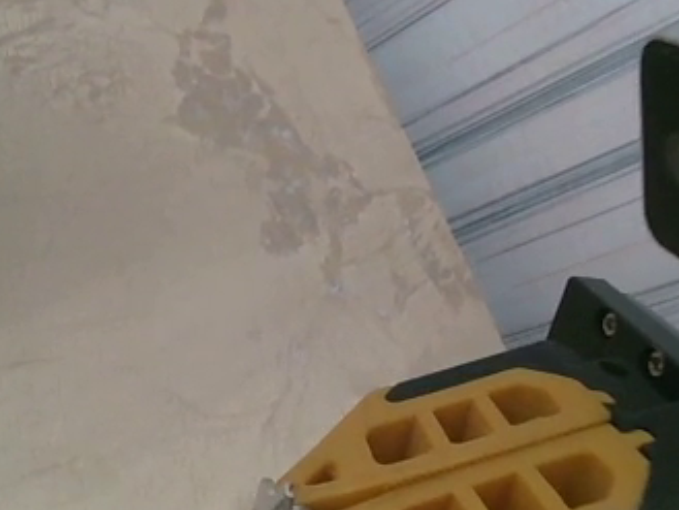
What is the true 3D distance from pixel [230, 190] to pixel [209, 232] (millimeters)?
36 mm
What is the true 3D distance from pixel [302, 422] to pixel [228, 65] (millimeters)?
223 mm
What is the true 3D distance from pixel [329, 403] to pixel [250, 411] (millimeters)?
65 mm
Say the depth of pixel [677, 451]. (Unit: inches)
5.1 in
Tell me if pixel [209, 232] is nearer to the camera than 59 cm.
yes
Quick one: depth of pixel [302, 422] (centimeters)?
44.2 cm
